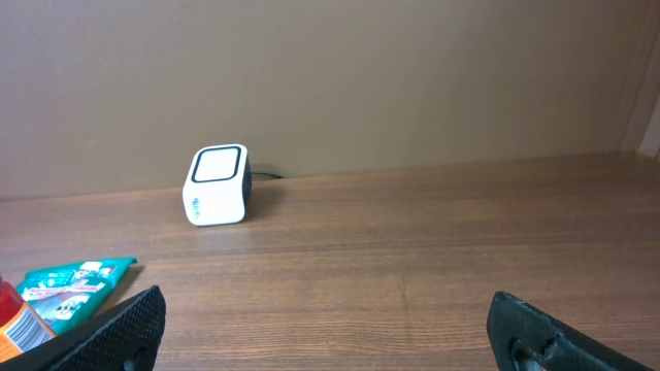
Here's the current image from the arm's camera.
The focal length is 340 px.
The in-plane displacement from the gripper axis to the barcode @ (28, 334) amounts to 19.0 cm left and 10.3 cm down.
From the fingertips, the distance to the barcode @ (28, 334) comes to 23.0 cm.
